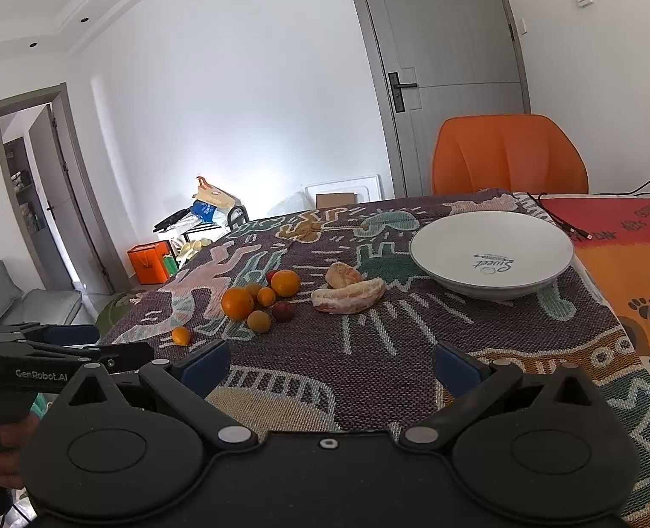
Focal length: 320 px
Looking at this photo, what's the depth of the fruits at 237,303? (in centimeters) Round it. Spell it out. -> thirty-seven centimetres
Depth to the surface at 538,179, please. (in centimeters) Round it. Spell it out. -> seventy-three centimetres
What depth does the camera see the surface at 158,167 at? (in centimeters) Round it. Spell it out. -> two hundred thirteen centimetres
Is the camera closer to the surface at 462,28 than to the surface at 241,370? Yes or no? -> no
